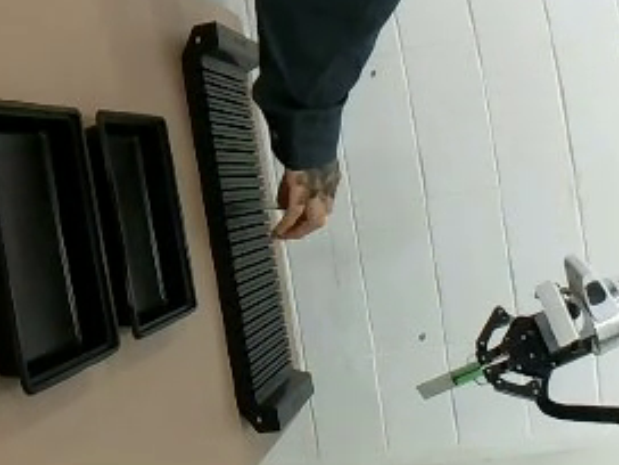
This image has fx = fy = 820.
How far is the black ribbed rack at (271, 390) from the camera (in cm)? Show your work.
Actual size ≈ 47.9 cm
Opposite edges: (213, 23), (280, 430)
Size in pixels = √((280 − 213)² + (430 − 23)²) = 412 px
Distance = focal length × actual size ÷ size in pixels = 820 × 47.9 ÷ 412 = 95.3 cm
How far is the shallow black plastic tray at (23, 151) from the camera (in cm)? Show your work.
Actual size ≈ 19.1 cm
Opposite edges: (13, 104), (60, 380)
Size in pixels = √((60 − 13)² + (380 − 104)²) = 280 px
Distance = focal length × actual size ÷ size in pixels = 820 × 19.1 ÷ 280 = 55.9 cm
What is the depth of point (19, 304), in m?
0.556
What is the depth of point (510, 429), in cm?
208.3
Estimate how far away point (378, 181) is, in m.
2.076
